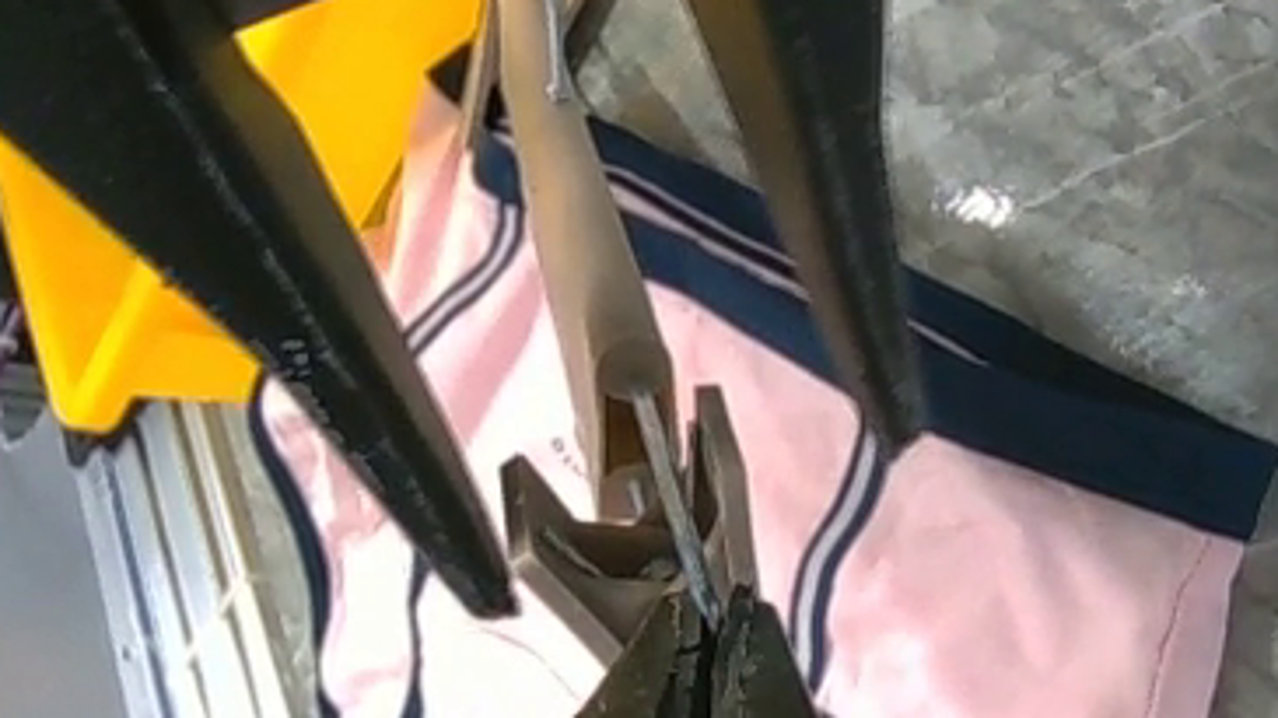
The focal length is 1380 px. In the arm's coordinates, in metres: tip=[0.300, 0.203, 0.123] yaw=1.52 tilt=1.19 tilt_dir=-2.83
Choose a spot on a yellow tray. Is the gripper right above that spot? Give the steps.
Yellow tray: at (120, 341)
Where the gripper would land: (1165, 654)
Error right in the image ≈ -0.290 m
Error up in the image ≈ 0.093 m
Image right, in the arm's axes = (cos(yaw), sin(yaw)) = (cos(1.52), sin(1.52)) = (0.051, 0.999)
Image up, in the arm's axes = (-sin(yaw), cos(yaw)) = (-0.999, 0.051)
Move = error right × image right + error up × image up = -0.290 × (0.051, 0.999) + 0.093 × (-0.999, 0.051) = (-0.108, -0.285) m
Target = tip + move = (0.300, 0.203) + (-0.108, -0.285) = (0.192, -0.082) m
Distance to move = √((-0.108)² + (-0.285)²) = 0.305 m
Lined up (within 0.02 m)? 0.305 ≥ 0.02, so no
